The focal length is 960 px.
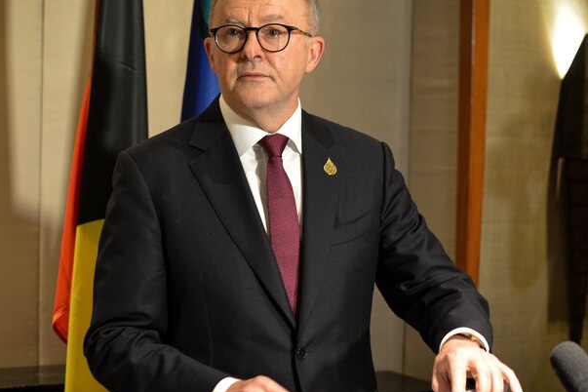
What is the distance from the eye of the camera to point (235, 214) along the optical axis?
6.38 ft

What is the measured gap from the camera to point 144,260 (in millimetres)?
1878

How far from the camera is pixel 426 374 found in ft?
14.0

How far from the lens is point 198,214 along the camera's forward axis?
6.38 feet

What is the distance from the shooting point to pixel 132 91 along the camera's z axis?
293cm

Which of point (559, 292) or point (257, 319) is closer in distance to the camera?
point (257, 319)

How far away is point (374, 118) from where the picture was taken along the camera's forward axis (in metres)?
4.33

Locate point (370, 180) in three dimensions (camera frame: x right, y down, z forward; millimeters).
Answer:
(165, -33, 2099)

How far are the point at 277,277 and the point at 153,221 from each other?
272mm

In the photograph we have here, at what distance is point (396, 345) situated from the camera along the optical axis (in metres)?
4.43

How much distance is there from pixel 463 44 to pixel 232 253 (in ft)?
7.90

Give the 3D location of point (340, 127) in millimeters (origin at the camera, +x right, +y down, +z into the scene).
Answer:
(106, -156, 2195)

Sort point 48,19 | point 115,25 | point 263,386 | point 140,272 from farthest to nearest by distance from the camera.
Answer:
point 48,19 > point 115,25 > point 140,272 > point 263,386

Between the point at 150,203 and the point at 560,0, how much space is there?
287 centimetres

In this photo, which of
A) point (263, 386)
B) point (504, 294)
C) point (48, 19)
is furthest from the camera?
point (504, 294)

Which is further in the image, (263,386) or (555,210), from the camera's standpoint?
(555,210)

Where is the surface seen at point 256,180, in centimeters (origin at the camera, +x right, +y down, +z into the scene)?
(-8, -3, 203)

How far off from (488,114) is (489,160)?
0.19 meters

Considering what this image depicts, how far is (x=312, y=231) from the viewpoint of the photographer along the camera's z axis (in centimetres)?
195

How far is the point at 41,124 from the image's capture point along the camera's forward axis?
3563 mm

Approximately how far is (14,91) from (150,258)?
1.86 m

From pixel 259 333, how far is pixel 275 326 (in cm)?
3

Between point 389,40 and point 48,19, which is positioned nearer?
point 48,19
